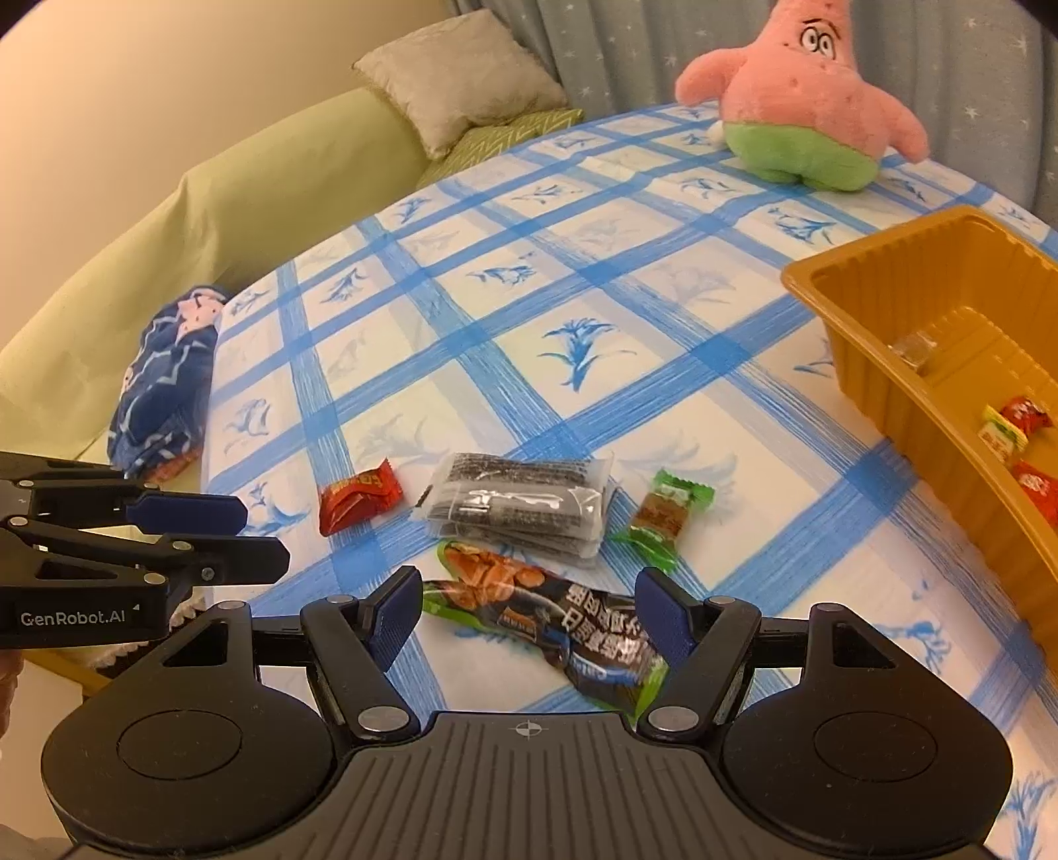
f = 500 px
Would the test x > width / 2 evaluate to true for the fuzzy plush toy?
yes

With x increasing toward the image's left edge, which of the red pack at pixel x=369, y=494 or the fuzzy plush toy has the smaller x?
the fuzzy plush toy

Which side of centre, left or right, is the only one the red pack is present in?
left

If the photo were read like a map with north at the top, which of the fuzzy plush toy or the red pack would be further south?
the red pack

